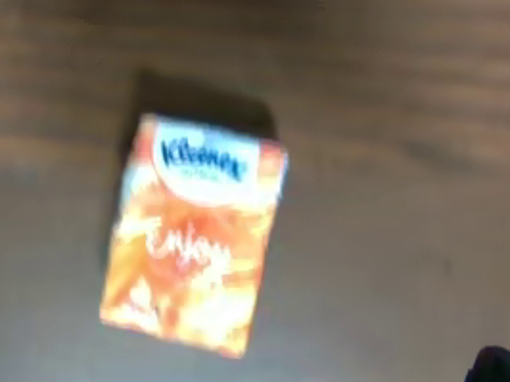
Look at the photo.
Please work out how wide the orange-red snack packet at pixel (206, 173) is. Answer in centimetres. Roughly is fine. 5
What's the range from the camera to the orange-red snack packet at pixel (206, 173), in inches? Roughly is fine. 8
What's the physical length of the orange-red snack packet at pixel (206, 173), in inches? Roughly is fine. 3
